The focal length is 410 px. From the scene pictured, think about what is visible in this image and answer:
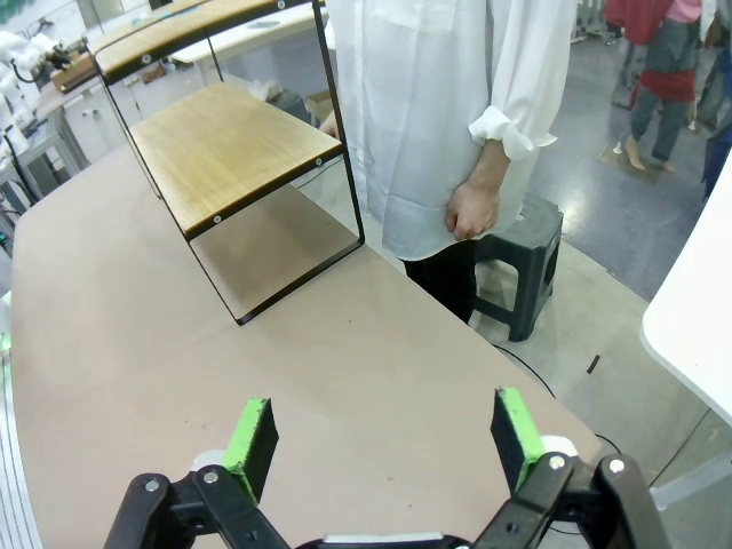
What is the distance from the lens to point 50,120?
1789 mm

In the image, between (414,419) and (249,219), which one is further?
(249,219)

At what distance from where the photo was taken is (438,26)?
0.469 meters

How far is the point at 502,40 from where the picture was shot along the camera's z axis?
463 mm

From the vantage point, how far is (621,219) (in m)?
1.630

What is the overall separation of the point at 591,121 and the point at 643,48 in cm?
60.9

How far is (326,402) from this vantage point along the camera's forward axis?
16.84 inches

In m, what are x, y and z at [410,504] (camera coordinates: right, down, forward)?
(0.041, 0.206, 0.347)

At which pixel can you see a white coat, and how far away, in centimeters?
(458,103), 54.7 centimeters

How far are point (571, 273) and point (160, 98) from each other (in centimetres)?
408.7

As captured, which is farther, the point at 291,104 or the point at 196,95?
the point at 291,104

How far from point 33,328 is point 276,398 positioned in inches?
19.91

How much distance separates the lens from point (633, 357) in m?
1.206

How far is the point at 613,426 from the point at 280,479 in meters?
1.130

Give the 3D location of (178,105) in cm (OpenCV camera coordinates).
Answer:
(-33.1, -31.6, 63.0)

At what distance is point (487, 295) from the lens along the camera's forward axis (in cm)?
139.3

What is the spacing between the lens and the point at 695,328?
1.332ft

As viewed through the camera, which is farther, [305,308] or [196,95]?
[196,95]
